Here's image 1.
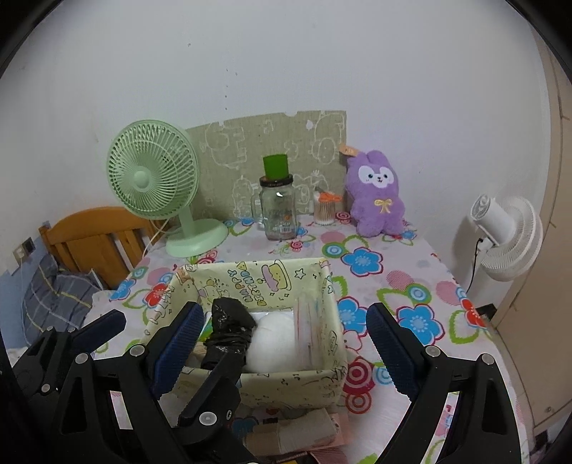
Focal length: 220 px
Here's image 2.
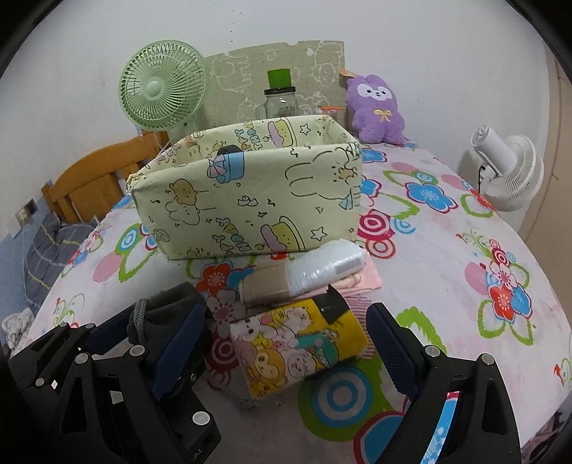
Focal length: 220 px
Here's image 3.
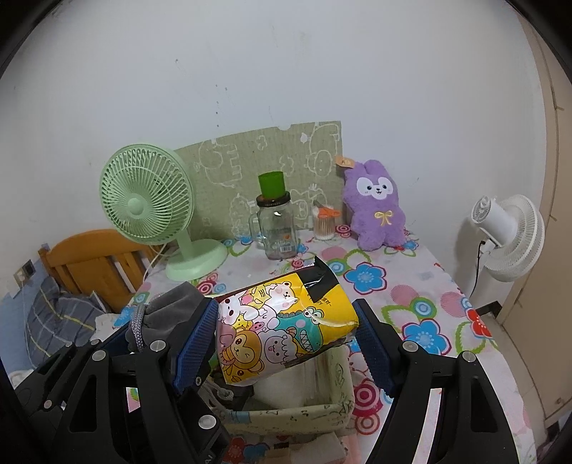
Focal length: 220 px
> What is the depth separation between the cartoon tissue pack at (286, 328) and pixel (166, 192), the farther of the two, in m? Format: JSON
{"estimate_m": 0.238}
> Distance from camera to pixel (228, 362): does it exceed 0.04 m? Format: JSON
{"estimate": true}
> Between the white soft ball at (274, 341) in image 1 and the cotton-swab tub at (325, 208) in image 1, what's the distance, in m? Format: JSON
{"estimate_m": 0.361}
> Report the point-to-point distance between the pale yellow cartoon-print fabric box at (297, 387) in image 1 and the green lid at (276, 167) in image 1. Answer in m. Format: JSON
{"estimate_m": 0.386}
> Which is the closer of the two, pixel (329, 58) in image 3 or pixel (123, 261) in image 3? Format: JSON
{"estimate": "pixel (329, 58) in image 3"}
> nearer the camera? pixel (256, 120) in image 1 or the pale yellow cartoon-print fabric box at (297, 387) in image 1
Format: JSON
{"estimate": "pale yellow cartoon-print fabric box at (297, 387) in image 1"}
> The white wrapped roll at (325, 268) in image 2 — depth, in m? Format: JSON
{"estimate_m": 0.149}
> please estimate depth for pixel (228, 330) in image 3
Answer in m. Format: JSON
{"estimate_m": 0.103}
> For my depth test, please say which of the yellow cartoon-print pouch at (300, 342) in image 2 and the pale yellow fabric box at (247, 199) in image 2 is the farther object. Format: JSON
{"estimate": "pale yellow fabric box"}
